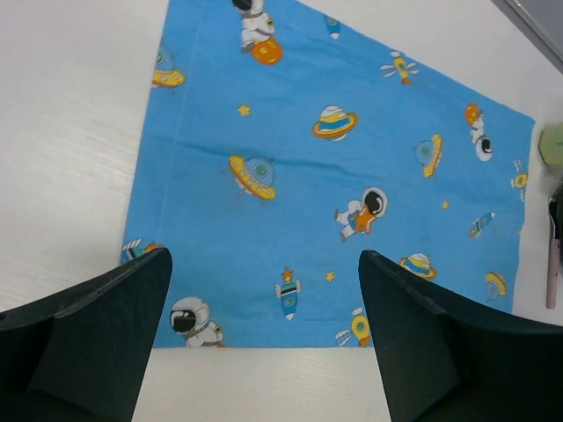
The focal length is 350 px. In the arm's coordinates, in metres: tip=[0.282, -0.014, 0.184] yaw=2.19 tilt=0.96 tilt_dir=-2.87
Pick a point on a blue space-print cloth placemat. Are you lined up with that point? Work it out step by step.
Blue space-print cloth placemat: at (303, 147)
Spot straight below the gripper: (185, 234)
Offset right in the picture: about 0.117 m
Offset up in the picture: about 0.086 m
Picture right, in the arm's axes = (cos(yaw), sin(yaw)) = (cos(2.19), sin(2.19)) = (-0.580, 0.814)
Picture up, in the arm's axes = (-sin(yaw), cos(yaw)) = (-0.814, -0.580)
Move = offset right * picture right + offset up * picture up = 0.117 * (-0.580, 0.814) + 0.086 * (-0.814, -0.580) = (-0.138, 0.045) m
Target = tip + move = (0.282, -0.014) + (-0.138, 0.045) = (0.144, 0.031) m
Distance to move = sqrt((-0.138)^2 + 0.045^2) = 0.145 m
Lined up (within 0.02 m)? 0.145 >= 0.02, so no
